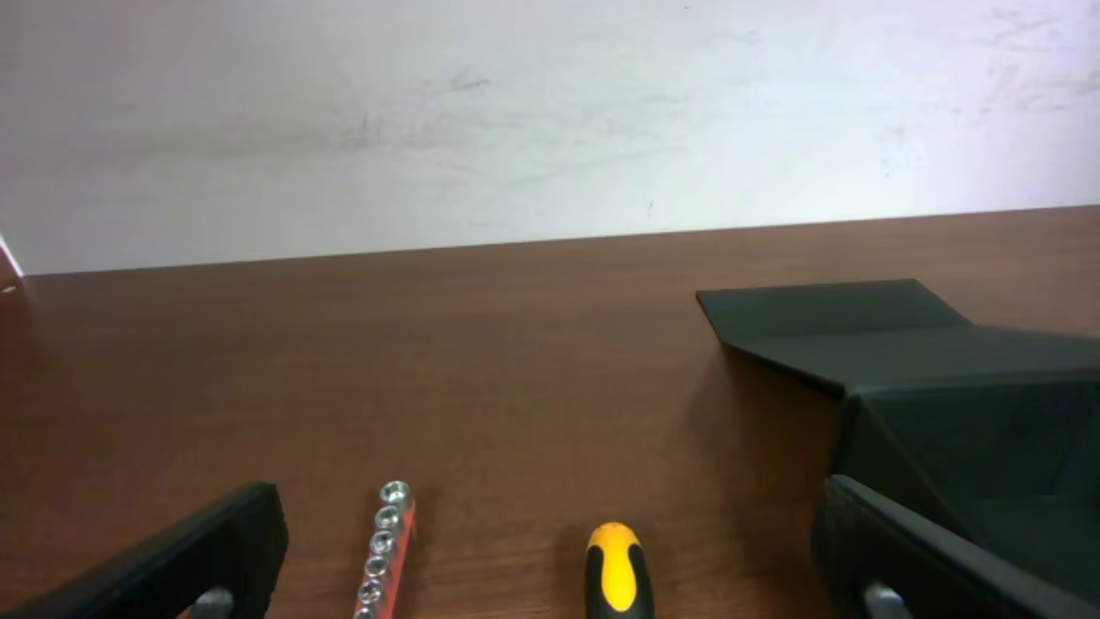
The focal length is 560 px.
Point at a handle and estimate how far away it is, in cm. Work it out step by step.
Pixel: (616, 576)
Edge pixels: (586, 570), (647, 570)
Span in the image = 647 - 586 = 61 px
True span ≈ 2.6 cm
Depth = focal length · true span / span in the image = 560 · 2.6 / 61 = 23.9 cm
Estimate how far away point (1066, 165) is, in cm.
61.6
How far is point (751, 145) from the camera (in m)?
0.578
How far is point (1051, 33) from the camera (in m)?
0.548
